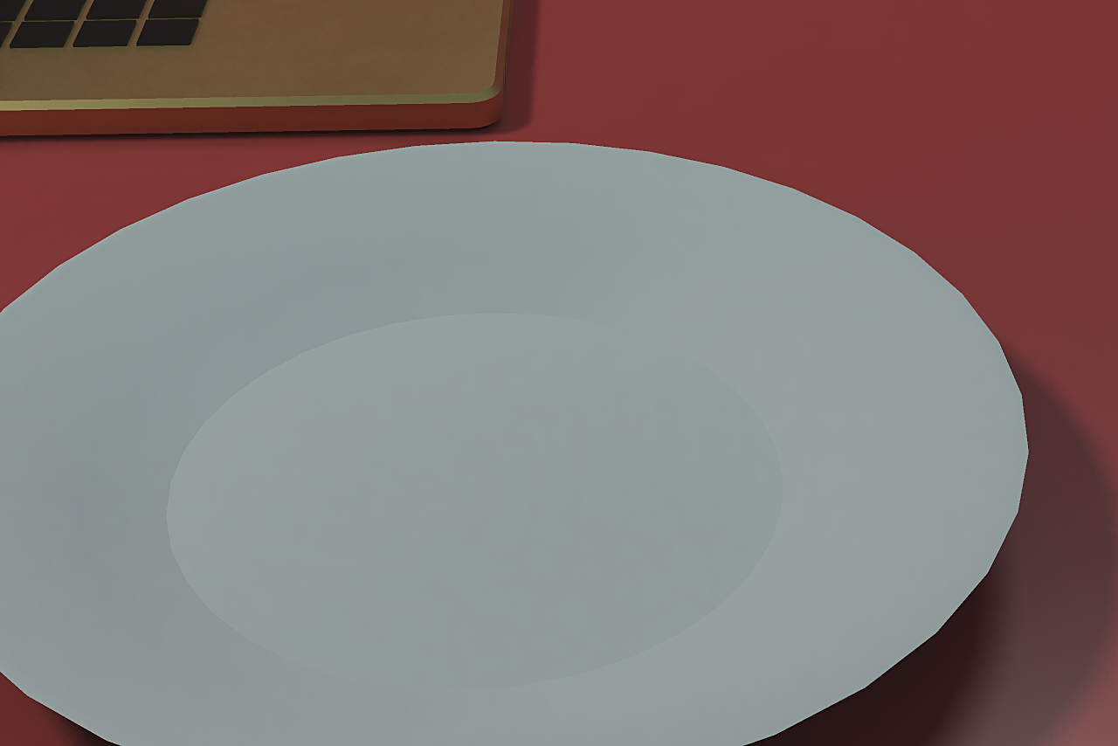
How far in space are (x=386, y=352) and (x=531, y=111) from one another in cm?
13.4

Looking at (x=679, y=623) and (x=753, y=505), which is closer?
(x=679, y=623)

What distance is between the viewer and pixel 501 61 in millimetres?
620

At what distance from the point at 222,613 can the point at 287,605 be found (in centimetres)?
1.3

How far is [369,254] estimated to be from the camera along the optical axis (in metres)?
0.531

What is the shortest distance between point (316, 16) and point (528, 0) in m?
0.073

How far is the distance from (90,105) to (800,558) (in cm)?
27.3

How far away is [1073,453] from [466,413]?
0.447 ft

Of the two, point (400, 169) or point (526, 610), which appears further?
point (400, 169)

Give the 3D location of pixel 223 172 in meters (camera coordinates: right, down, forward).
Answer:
(-0.093, -0.056, 0.592)

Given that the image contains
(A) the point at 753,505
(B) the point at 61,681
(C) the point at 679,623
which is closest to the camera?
(B) the point at 61,681

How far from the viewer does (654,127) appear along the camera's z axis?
0.607m

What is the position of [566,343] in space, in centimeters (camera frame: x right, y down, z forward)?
(0.2, -0.7, 50.9)

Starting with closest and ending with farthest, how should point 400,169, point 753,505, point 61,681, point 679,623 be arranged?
point 61,681 < point 679,623 < point 753,505 < point 400,169

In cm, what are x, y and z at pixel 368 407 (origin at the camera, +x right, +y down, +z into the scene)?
(-4.4, 0.8, 49.0)

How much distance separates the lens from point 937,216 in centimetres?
56.1

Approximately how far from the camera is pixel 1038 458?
47.3cm

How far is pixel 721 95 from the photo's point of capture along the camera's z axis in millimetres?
621

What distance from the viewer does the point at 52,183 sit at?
590 mm

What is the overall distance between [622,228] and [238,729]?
7.56 inches

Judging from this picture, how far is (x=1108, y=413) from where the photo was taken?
48.6cm

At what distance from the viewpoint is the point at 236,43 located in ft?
2.076

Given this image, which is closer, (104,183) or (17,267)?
(17,267)
